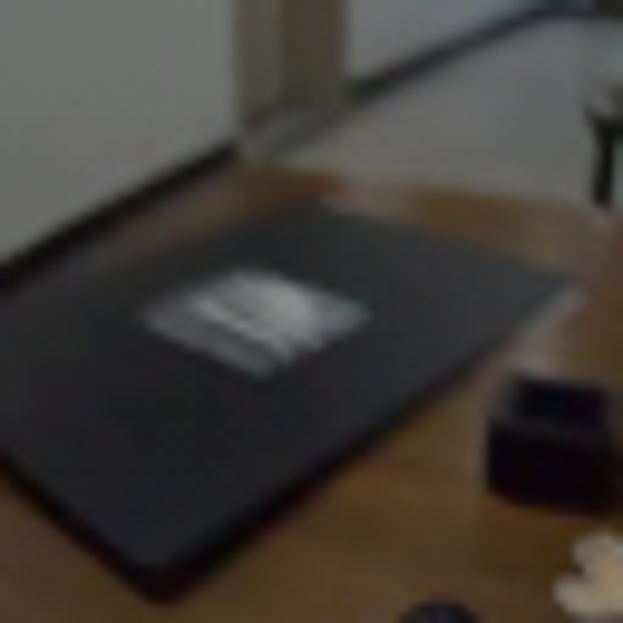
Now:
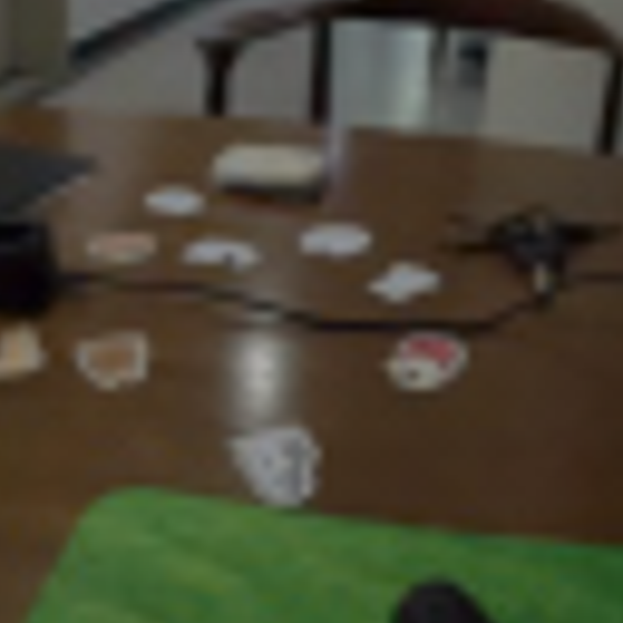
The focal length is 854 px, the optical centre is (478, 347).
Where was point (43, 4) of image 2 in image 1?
[319, 39]
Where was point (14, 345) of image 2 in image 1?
[606, 565]
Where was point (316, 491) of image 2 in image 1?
out of view
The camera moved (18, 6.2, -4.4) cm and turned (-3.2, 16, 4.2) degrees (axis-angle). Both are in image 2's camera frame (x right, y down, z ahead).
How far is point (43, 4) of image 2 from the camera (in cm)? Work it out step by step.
Match in image 1: (319, 39)
Lens distortion: too large to triangulate
Depth ≈ 312.9 cm
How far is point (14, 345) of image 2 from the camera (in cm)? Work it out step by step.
Match in image 1: (606, 565)
Lens distortion: too large to triangulate
Depth ≈ 35.2 cm
